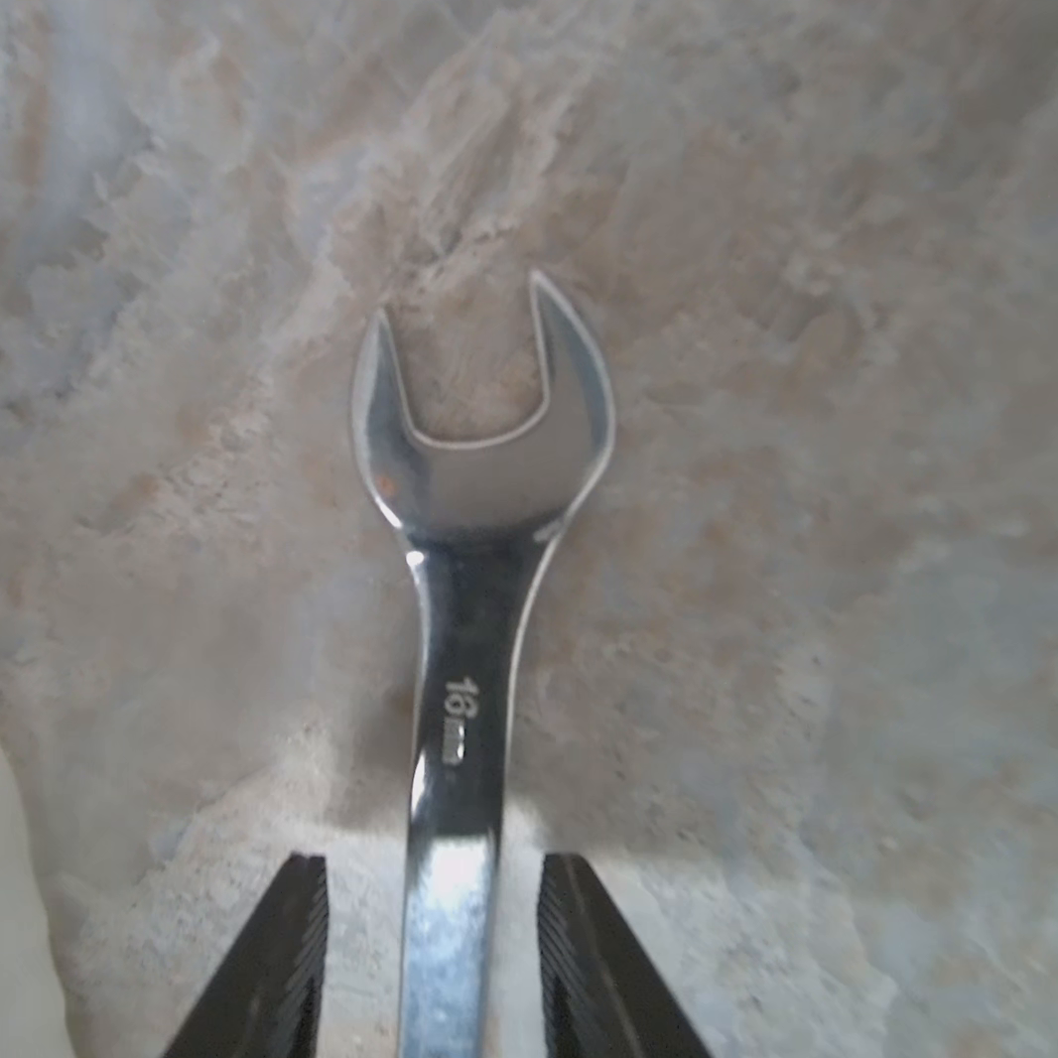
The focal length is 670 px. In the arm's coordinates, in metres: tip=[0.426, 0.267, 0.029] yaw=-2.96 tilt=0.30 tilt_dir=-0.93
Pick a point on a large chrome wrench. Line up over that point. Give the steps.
Large chrome wrench: pixel (476, 504)
Where the gripper would land: (450, 838)
Gap right in the image: about 0.003 m
Gap up in the image: about 0.048 m
Image right, in the arm's axes = (cos(yaw), sin(yaw)) = (cos(-2.96), sin(-2.96)) = (-0.984, -0.181)
Image up, in the arm's axes = (-sin(yaw), cos(yaw)) = (0.181, -0.984)
Move = gap right * image right + gap up * image up = 0.003 * (-0.984, -0.181) + 0.048 * (0.181, -0.984) = (0.006, -0.048) m
Target = tip + move = (0.426, 0.267) + (0.006, -0.048) = (0.432, 0.219) m
Distance to move = sqrt(0.006^2 + (-0.048)^2) = 0.048 m
Lined up before the move (within 0.02 m)? 0.048 >= 0.02, so no
